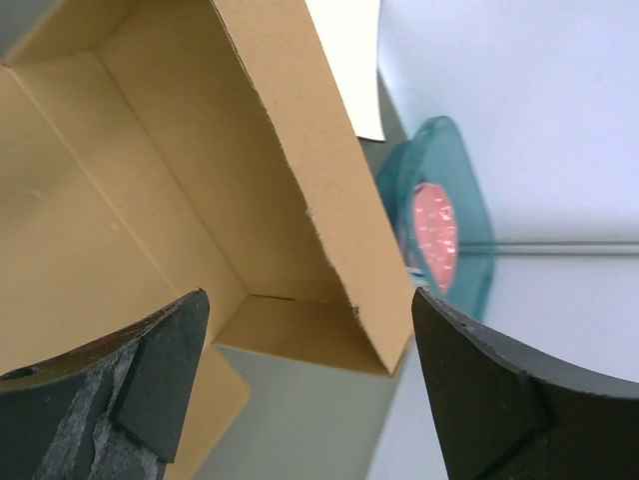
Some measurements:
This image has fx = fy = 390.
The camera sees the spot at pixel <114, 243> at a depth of 29.1 centimetres.
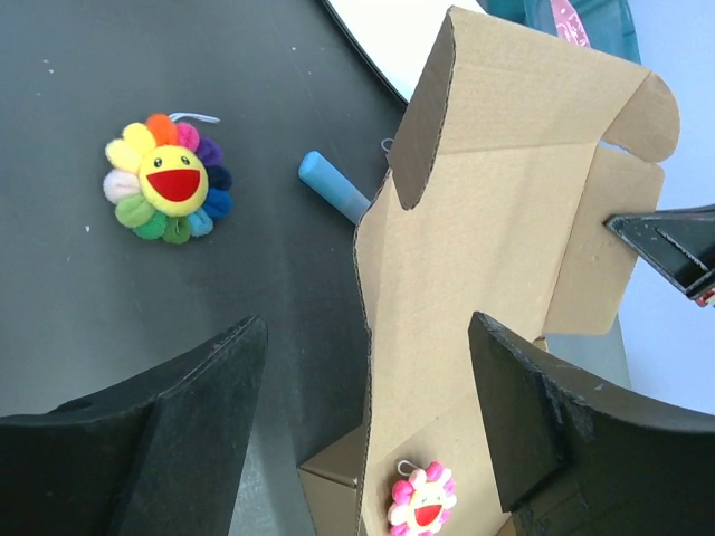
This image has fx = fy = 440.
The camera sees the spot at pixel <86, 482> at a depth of 5.9 centimetres.
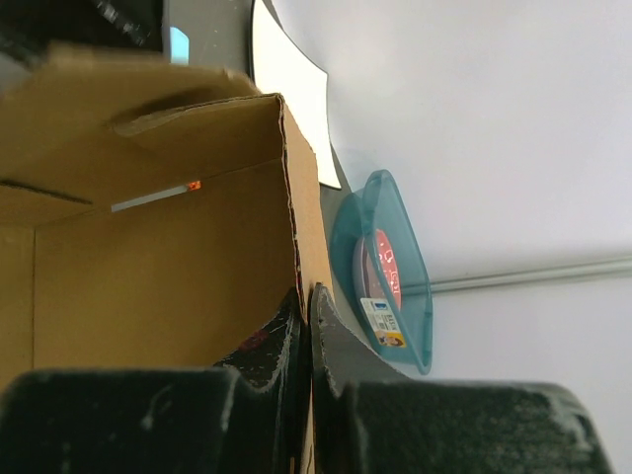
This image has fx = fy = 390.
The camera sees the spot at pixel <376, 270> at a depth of 55.9 centimetres.
